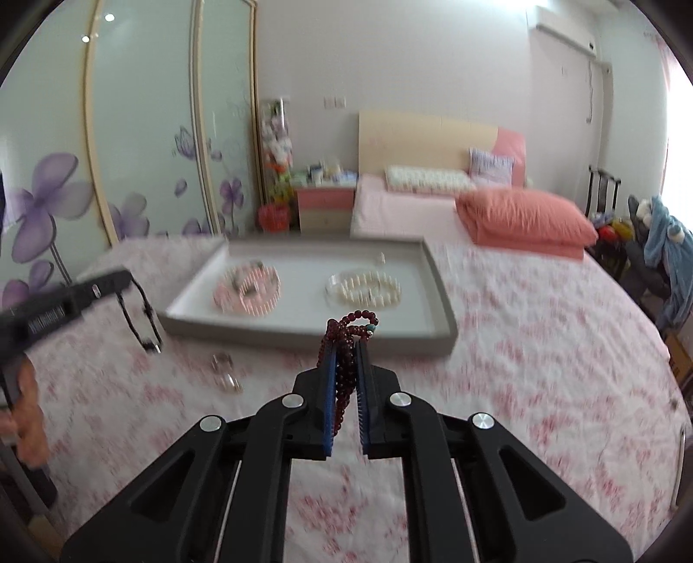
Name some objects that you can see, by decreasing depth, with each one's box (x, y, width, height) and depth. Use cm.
red basket: [258, 204, 32, 29]; 195.1 cm
white patterned pillow: [470, 148, 45, 39]; 179.5 cm
white patterned pillow: [386, 166, 90, 30]; 172.5 cm
folded pink quilt: [457, 188, 140, 72]; 95.0 cm
white pearl bracelet: [336, 271, 66, 37]; 34.1 cm
pink bead bracelet: [214, 263, 67, 53]; 32.0 cm
white rectangular tray: [157, 236, 301, 119]; 28.7 cm
silver earring: [212, 353, 31, 40]; 24.1 cm

